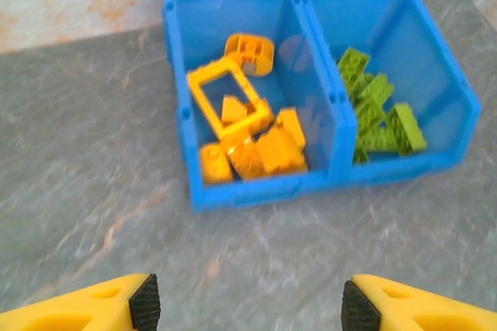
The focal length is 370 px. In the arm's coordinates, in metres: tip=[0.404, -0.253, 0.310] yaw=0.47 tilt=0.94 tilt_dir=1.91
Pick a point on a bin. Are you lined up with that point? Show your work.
Bin: pixel (260, 190)
Spot straight below the gripper: (202, 329)
Error right in the picture ≈ 0.050 m
Error up in the picture ≈ 0.125 m
Picture right, in the arm's axes = (cos(yaw), sin(yaw)) = (cos(0.47), sin(0.47)) = (0.892, 0.453)
Picture up, in the arm's axes = (-sin(yaw), cos(yaw)) = (-0.453, 0.892)
Move = error right × picture right + error up × picture up = 0.050 × (0.892, 0.453) + 0.125 × (-0.453, 0.892) = (-0.012, 0.134) m
New position = tip + move = (0.404, -0.253) + (-0.012, 0.134) = (0.392, -0.119) m
Distance to move = √((-0.012)² + 0.134²) = 0.135 m
Lined up (within 0.02 m)? 0.135 ≥ 0.02, so no
